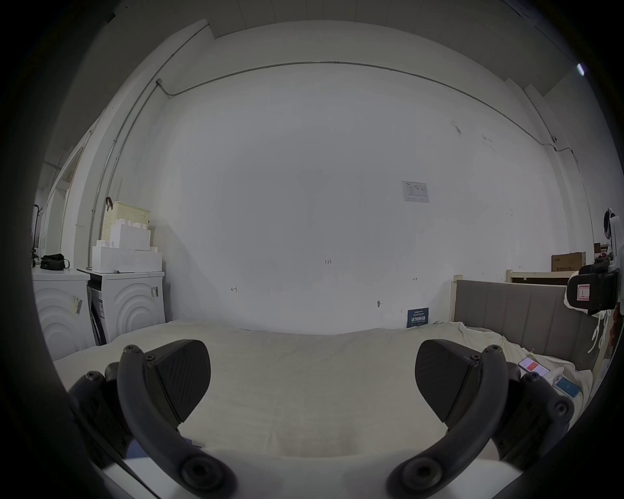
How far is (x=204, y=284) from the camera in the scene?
120.6 cm

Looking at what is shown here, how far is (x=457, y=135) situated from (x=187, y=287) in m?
2.81

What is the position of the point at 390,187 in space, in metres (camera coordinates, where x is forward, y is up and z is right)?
(1.215, 0.453, 0.566)

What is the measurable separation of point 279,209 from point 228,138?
33.92 inches

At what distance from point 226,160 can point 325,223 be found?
0.97 m

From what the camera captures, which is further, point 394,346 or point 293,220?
point 293,220

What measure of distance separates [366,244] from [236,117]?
1609 mm

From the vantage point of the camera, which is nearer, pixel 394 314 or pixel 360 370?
pixel 360 370

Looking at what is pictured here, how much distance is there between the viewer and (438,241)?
116.3 centimetres

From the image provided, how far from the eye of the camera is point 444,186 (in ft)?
3.92

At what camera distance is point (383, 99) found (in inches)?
51.10

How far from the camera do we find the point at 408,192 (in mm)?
1207

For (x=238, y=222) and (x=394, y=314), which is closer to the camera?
(x=394, y=314)

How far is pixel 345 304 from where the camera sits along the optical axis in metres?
1.15

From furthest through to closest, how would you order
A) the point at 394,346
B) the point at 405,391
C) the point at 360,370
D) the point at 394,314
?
the point at 394,314
the point at 394,346
the point at 360,370
the point at 405,391

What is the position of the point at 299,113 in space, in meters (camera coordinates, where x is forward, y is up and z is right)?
(1.300, 1.172, -0.114)

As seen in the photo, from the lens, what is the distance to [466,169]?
1191 mm

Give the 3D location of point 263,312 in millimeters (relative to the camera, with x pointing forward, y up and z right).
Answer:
(1170, -417, -328)

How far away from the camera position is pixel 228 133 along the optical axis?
4.312 feet

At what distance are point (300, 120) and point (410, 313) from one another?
1.74 metres

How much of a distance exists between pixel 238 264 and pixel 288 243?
389mm

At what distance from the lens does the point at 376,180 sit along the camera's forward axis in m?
1.22

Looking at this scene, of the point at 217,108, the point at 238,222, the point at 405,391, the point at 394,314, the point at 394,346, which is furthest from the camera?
the point at 217,108
